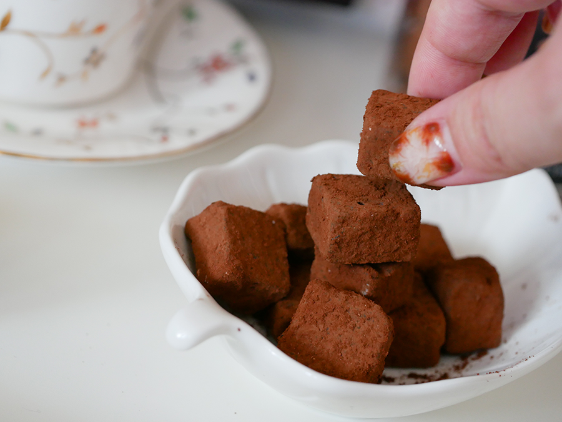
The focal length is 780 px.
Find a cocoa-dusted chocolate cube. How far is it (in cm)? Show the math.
Position in the image: (363, 219)
Edge pixels: (309, 205), (419, 234)
Size in pixels = sqrt((419 - 309)^2 + (234 - 205)^2) = 114 px
Real size: about 2.5 cm
Distance from the camera = focal length * real size / size in pixels = 780 * 2.5 / 114 = 17.1 cm
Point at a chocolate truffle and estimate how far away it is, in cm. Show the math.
Position in the image: (339, 333)
Edge pixels: (294, 314), (385, 354)
Size in pixels = sqrt((385 - 294)^2 + (354 - 314)^2) = 99 px
Real size: about 2.0 cm
Distance from the camera = focal length * real size / size in pixels = 780 * 2.0 / 99 = 15.8 cm
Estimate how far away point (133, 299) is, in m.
0.192
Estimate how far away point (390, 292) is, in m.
0.174
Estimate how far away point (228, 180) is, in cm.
20.1
